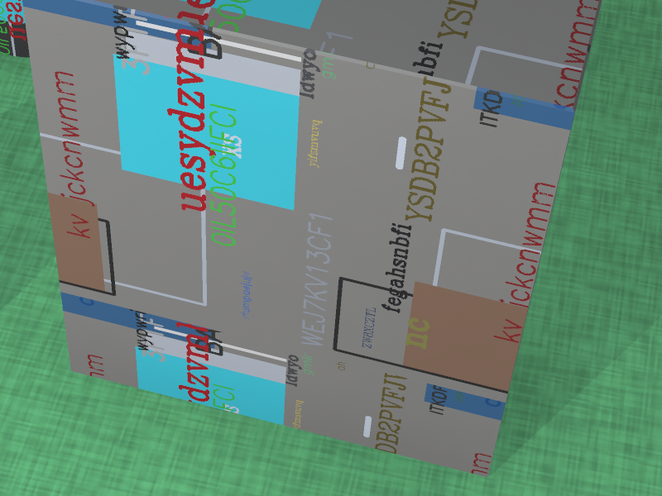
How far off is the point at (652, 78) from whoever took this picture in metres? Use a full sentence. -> The camera sees the point at (652, 78) at a depth of 0.733 metres.
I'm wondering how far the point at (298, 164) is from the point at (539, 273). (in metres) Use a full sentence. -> The point at (298, 164) lies at a distance from the point at (539, 273) of about 0.194 metres.
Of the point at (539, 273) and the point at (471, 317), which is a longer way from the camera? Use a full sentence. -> When the point at (539, 273) and the point at (471, 317) are compared by camera distance, the farther is the point at (539, 273).
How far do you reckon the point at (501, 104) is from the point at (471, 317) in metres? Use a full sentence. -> The segment joining the point at (501, 104) and the point at (471, 317) has a length of 0.098 metres.
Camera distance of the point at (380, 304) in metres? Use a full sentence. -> Seen from the camera, the point at (380, 304) lies at a depth of 0.535 metres.
